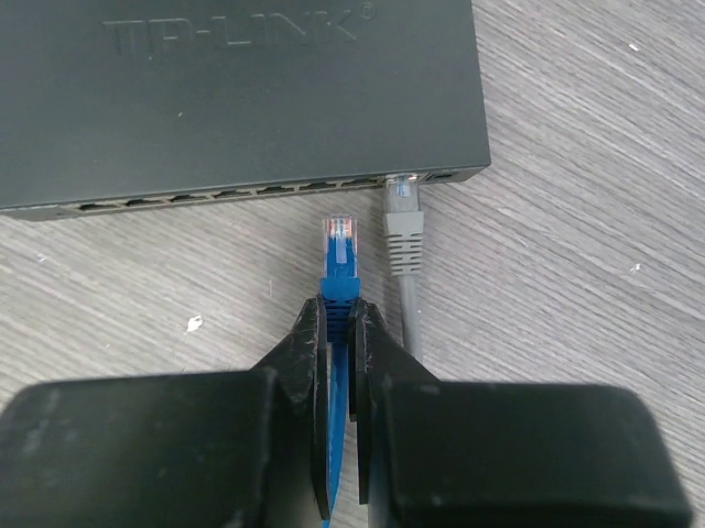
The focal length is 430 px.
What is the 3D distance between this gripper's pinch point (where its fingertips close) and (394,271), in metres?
0.023

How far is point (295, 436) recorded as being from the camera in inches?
2.28

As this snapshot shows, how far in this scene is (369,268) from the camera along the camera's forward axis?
162mm

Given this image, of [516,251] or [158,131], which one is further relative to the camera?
[516,251]

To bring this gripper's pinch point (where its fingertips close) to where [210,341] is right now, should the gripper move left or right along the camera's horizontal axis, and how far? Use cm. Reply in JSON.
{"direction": "left", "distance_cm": 4.9}

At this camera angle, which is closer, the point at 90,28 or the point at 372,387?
the point at 372,387

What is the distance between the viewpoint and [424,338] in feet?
0.535

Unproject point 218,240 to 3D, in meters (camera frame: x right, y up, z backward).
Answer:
(-0.049, 0.008, -0.157)

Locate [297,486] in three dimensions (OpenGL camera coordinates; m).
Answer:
(-0.008, -0.033, -0.064)

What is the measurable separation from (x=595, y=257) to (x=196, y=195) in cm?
15.2

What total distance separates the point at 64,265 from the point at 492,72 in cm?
17.6

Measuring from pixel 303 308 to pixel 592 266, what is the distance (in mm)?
116

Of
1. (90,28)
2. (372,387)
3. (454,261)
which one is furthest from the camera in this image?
(454,261)

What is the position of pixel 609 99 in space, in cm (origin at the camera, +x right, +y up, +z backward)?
(10.4, 6.7, -17.4)

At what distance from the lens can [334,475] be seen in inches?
5.51

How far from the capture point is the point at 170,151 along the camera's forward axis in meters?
0.131

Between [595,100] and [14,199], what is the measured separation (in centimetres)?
20.9

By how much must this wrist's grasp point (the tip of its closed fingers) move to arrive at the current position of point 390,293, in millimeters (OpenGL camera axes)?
(16, 7, -13)

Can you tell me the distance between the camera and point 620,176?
0.173 metres

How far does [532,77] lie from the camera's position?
0.171m

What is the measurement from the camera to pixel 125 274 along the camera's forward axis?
0.153 metres

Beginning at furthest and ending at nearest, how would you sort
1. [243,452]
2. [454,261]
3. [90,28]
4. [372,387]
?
[454,261] → [90,28] → [372,387] → [243,452]

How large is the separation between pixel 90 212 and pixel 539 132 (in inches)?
6.68

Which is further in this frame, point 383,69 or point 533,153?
point 533,153

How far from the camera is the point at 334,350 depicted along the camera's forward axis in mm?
139

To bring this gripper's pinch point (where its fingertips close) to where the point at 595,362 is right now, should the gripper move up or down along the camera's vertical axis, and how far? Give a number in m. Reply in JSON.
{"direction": "down", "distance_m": 0.021}

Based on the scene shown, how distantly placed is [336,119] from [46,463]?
123 millimetres
